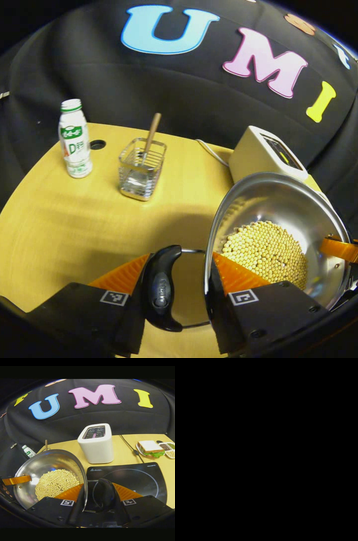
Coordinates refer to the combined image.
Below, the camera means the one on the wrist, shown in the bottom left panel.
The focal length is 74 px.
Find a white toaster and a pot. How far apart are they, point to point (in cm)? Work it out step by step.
White toaster: pixel (96, 443), depth ≈ 22.9 cm
Pot: pixel (50, 465), depth ≈ 21.7 cm
Gap across the image ≈ 18.0 cm
Depth gap = 22.9 − 21.7 = 1.2 cm
Straight-line distance = √(gap across the image² + depth gap²) = √(18.0² + 1.2²) = 18.0 cm
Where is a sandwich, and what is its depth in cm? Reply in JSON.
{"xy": [150, 448], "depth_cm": 25.6}
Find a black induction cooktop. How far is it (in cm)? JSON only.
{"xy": [135, 477], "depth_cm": 19.7}
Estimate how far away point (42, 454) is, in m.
0.196
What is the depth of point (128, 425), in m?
0.491
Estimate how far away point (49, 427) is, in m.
0.518
